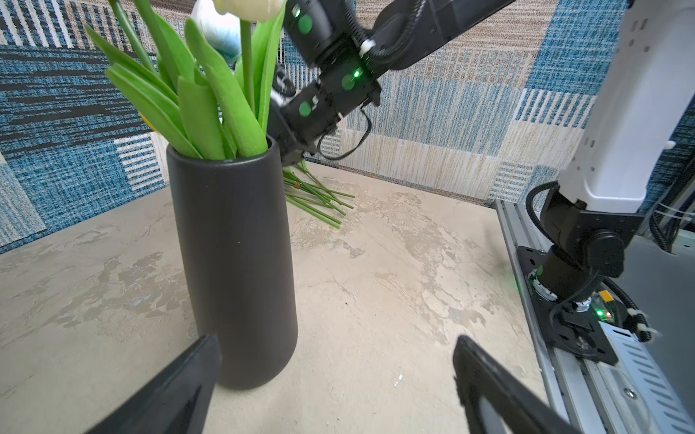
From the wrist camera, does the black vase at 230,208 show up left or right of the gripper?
left
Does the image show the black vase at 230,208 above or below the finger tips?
above
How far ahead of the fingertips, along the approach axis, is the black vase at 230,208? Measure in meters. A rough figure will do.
0.07
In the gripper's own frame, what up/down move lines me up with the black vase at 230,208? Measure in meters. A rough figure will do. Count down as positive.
-0.02
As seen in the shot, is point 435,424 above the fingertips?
no
